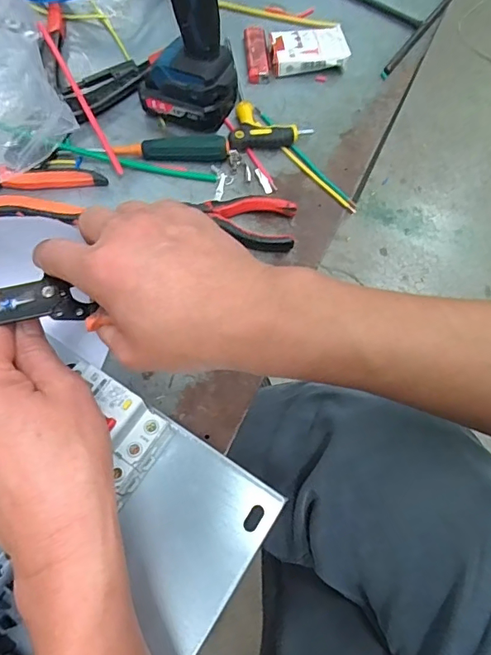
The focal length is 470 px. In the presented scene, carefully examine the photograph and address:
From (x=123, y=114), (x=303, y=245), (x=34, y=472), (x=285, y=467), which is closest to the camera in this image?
(x=34, y=472)

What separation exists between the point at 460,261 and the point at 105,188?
1.025 m

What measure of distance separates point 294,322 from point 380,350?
0.045 meters

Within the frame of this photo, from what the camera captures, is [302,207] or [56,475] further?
[302,207]

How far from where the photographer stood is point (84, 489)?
0.745ft

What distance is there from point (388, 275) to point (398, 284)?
34 millimetres

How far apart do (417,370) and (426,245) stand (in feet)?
3.573

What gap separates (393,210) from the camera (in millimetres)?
1261

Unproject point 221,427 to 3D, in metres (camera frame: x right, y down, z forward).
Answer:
(-0.019, 0.081, 0.377)

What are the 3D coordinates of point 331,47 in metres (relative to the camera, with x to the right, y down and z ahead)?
(0.097, -0.319, 0.531)

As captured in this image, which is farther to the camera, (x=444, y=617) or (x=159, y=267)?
(x=444, y=617)

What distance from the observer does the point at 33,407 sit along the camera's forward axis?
23.0 cm

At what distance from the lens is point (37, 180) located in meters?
0.453

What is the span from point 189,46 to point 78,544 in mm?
431

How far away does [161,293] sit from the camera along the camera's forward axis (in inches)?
9.40

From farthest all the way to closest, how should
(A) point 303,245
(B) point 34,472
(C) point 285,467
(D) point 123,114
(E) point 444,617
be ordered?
(D) point 123,114 → (A) point 303,245 → (C) point 285,467 → (E) point 444,617 → (B) point 34,472

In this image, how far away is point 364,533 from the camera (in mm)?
330

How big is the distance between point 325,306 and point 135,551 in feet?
0.723

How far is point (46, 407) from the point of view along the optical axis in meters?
0.233

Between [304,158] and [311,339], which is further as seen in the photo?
[304,158]

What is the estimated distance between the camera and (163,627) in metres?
0.309

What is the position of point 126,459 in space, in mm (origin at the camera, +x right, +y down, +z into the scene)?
(-78, 87, 307)

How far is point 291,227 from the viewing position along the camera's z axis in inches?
18.04
